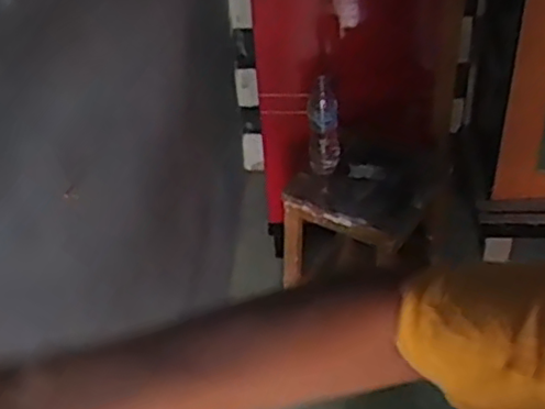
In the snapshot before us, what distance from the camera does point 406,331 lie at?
0.40 meters

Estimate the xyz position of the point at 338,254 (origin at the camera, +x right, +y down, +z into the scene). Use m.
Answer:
(0.166, 0.125, 1.799)

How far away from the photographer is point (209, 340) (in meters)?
0.39

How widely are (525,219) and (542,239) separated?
8.0cm

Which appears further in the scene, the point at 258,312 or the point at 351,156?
the point at 351,156

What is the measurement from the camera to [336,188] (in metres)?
1.48

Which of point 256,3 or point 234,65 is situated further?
point 234,65

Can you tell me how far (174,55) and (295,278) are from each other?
601 millimetres

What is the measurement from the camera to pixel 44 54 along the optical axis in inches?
33.05

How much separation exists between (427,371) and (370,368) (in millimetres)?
36

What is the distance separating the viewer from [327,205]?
4.864ft

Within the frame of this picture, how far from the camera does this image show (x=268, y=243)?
2252 mm

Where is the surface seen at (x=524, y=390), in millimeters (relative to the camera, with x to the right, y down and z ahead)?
(115, 85, 331)

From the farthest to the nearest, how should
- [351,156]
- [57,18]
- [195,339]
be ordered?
[351,156] → [57,18] → [195,339]

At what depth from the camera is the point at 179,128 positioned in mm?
1579

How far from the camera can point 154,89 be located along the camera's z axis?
4.745ft

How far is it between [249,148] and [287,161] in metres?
0.54

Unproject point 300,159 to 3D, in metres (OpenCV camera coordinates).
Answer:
(0.073, -0.116, 1.867)

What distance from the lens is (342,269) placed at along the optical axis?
1835 millimetres

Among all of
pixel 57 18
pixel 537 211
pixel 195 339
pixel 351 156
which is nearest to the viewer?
pixel 195 339

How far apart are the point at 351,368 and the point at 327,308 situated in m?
0.04

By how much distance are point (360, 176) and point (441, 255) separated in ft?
1.56

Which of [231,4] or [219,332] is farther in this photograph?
[231,4]
